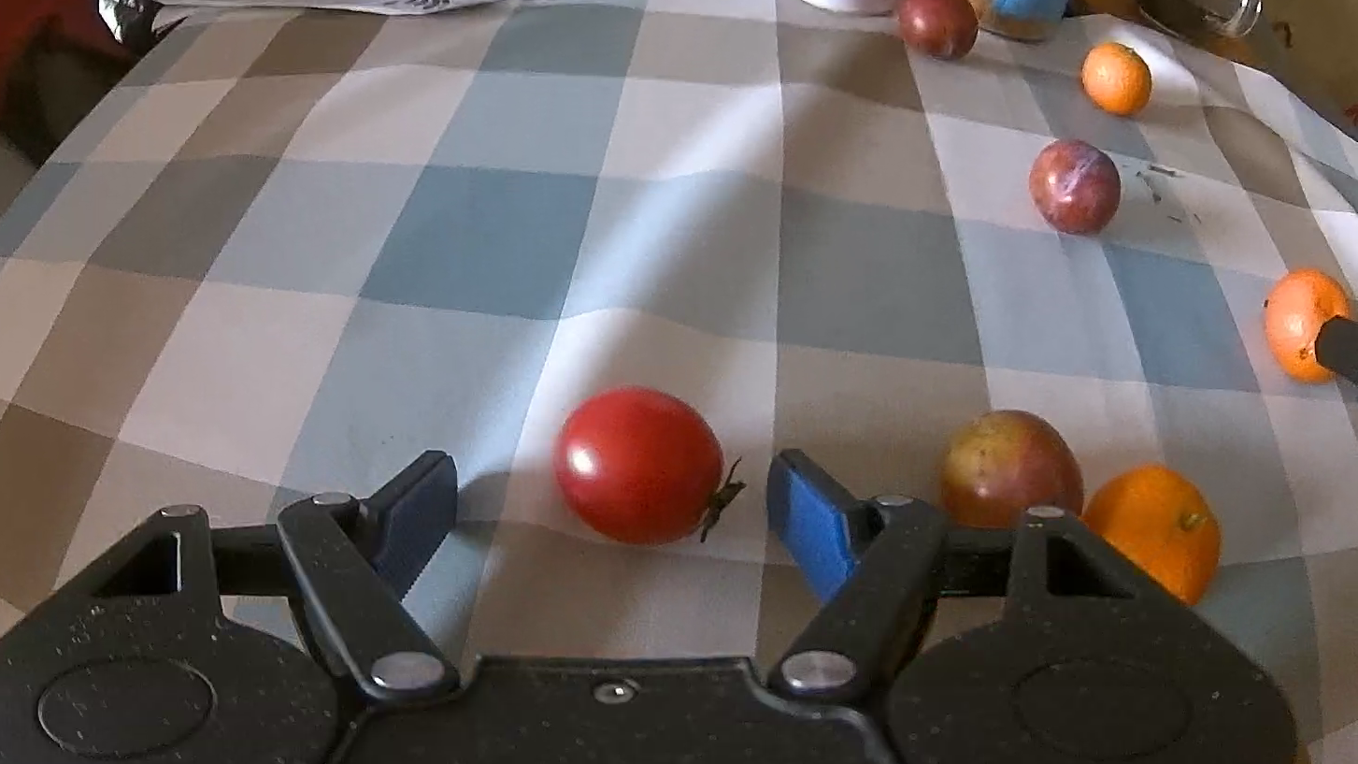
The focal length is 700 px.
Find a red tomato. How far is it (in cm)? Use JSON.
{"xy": [637, 463], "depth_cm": 13.9}
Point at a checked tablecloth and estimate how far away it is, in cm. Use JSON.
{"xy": [516, 215], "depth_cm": 22.6}
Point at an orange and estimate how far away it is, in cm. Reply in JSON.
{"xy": [1156, 529], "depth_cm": 11.8}
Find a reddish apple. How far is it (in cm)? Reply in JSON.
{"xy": [1007, 463], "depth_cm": 13.2}
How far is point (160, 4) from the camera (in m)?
0.382
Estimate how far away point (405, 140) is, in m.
0.253
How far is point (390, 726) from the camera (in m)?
0.052
